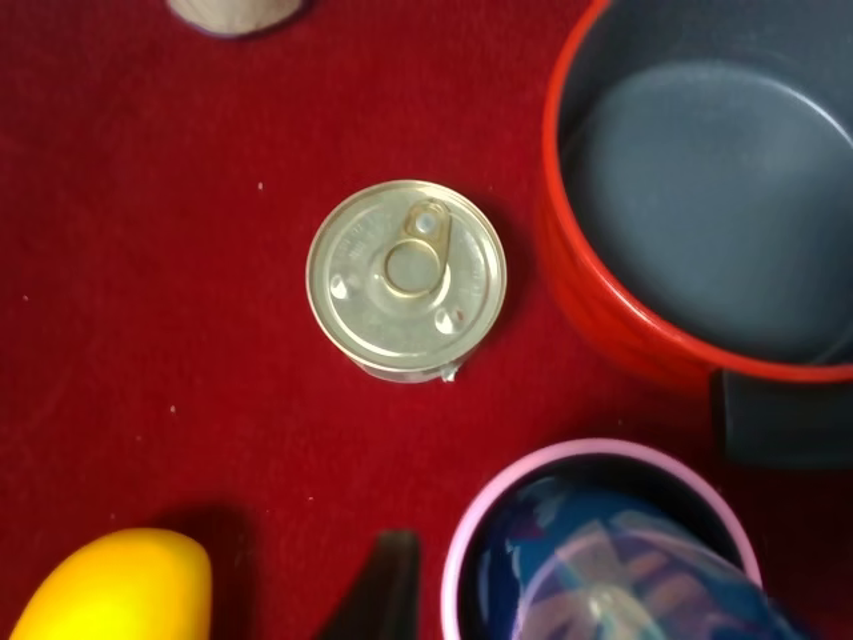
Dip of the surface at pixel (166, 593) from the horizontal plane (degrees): 37 degrees
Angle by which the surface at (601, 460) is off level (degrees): 55 degrees
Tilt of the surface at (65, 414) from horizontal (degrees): 0 degrees
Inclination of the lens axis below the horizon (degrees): 75 degrees
